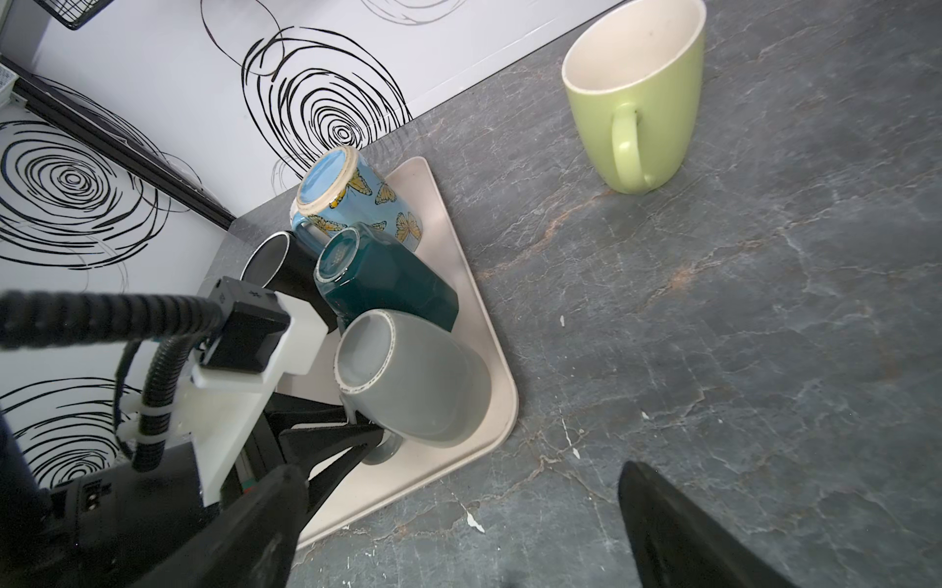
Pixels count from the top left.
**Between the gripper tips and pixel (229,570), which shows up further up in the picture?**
The gripper tips

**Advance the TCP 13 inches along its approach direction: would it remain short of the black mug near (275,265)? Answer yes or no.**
No

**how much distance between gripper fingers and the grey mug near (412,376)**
4.4 inches

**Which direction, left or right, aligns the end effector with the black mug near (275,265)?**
Left

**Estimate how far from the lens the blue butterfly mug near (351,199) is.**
12.5 inches

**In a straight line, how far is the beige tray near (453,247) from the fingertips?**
11.0 inches

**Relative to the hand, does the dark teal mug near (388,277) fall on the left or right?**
Left

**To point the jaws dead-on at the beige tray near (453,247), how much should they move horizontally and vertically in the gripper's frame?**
0.1 inches left, 1.2 inches down

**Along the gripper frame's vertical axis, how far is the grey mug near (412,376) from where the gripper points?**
1.9 inches down

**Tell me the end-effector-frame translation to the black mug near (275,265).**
7.4 inches left, 1.6 inches down, 10.1 inches forward

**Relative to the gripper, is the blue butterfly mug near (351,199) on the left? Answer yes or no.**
Yes

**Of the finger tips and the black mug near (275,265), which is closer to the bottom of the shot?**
The finger tips

